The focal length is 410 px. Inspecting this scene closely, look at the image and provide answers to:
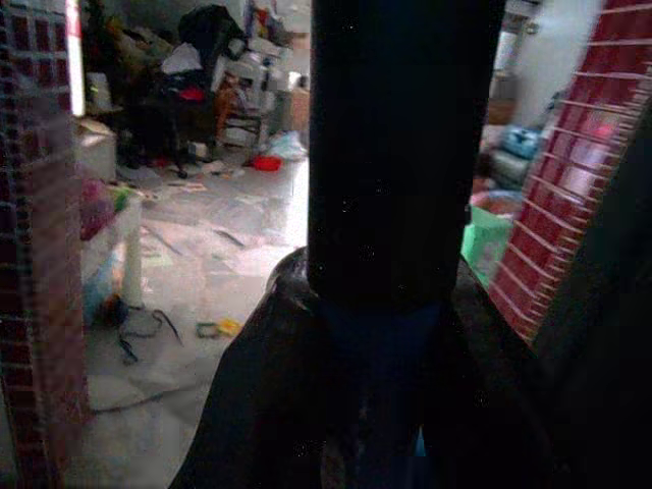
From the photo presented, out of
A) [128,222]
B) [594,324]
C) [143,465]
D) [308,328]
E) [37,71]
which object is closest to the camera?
[308,328]

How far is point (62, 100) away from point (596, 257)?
88.3 cm

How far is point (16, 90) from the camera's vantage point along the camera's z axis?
20.44 inches

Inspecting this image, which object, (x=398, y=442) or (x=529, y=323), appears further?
(x=529, y=323)

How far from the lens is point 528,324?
75.2cm

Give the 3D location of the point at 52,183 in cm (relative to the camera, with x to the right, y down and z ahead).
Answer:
(-43.0, -8.7, 64.3)

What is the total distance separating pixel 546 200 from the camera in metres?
0.749

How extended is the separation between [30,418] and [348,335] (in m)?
0.904

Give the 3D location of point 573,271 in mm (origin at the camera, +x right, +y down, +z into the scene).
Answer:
(409, 53, 685)

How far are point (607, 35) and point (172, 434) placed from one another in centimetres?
117.0

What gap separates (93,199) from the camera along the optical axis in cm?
92.2

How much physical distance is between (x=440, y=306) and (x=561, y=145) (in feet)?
2.616

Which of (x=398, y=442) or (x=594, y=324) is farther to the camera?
(x=594, y=324)

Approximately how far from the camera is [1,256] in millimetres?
592

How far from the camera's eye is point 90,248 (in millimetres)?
893

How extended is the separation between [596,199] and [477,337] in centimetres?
71.1

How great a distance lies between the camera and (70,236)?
0.738 metres

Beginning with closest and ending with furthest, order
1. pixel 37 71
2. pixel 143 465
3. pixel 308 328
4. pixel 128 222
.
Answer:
pixel 308 328, pixel 37 71, pixel 143 465, pixel 128 222

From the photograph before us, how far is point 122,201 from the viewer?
109.3cm

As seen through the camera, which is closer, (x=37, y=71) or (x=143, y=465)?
(x=37, y=71)

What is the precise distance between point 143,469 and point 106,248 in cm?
49.8

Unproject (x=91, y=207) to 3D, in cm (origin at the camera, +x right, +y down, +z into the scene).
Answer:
(-52.7, -7.2, 91.9)

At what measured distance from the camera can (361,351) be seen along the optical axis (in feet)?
0.217
